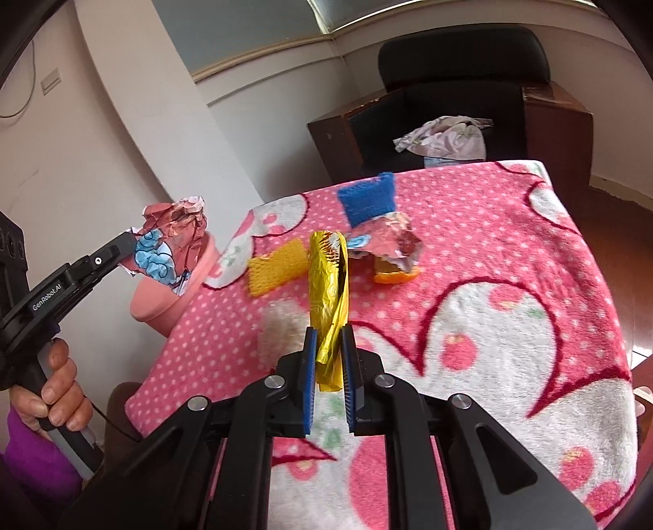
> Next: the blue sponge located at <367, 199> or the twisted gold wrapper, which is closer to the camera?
The twisted gold wrapper is closer to the camera.
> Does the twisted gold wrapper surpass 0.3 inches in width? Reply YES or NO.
YES.
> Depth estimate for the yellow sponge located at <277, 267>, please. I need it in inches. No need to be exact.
Close to 12 inches.
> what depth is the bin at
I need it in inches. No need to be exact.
It's roughly 13 inches from the lens.
